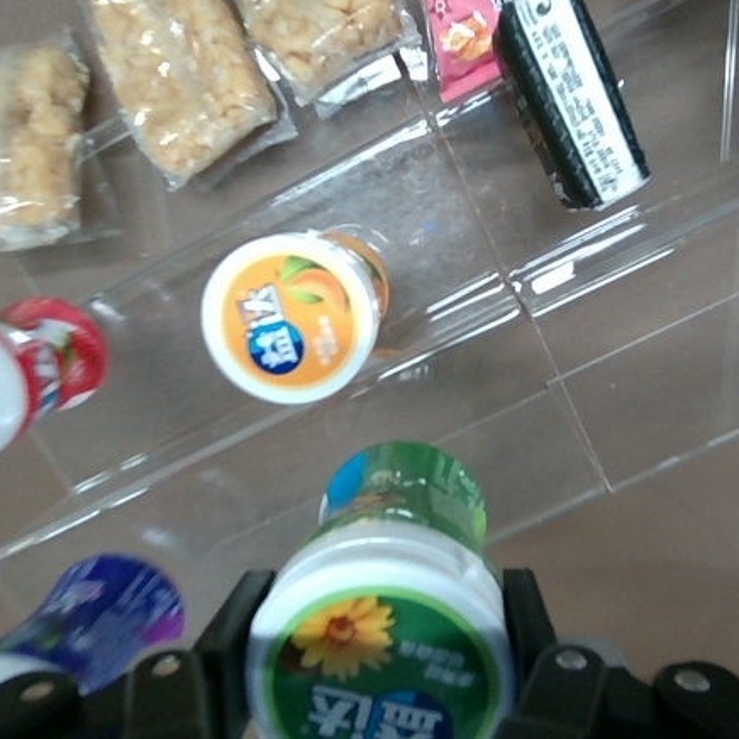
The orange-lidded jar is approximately 5.8 cm in width.
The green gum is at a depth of 12.4 cm.
